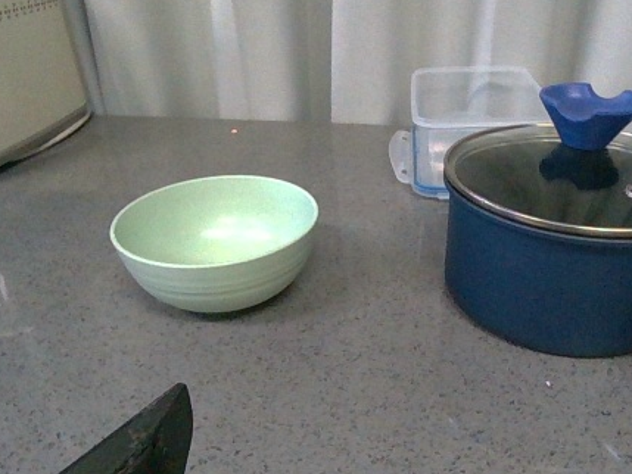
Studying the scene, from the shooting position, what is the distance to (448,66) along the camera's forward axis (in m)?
0.71

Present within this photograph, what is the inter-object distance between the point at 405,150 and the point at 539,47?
0.21 m

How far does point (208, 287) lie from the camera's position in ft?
1.16

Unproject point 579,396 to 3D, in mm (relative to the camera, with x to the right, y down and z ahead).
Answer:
(144, 87, 304)

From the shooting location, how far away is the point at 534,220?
0.30 m

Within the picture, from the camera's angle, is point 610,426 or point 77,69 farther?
point 77,69

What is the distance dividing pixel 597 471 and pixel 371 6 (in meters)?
0.57

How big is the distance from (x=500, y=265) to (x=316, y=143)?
1.314 ft

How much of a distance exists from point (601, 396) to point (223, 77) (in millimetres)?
610

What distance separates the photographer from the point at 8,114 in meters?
0.65

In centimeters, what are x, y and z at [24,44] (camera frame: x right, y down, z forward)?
(-31.0, -20.5, 66.9)

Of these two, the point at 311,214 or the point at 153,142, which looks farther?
the point at 153,142

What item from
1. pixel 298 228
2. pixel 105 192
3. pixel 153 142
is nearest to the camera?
pixel 298 228

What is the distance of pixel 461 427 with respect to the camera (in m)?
0.29

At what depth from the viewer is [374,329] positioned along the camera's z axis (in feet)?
1.21

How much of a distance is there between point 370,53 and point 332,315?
0.42 m

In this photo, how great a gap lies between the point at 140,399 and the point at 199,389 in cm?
3.1

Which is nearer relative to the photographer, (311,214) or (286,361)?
(286,361)

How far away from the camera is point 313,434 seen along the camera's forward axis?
0.29 meters

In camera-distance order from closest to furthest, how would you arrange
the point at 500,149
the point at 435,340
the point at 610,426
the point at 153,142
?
the point at 610,426, the point at 435,340, the point at 500,149, the point at 153,142

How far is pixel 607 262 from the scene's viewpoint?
0.29 m

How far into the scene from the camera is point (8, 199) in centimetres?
58.6

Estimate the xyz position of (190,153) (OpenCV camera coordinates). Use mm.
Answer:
(-139, -93, 681)
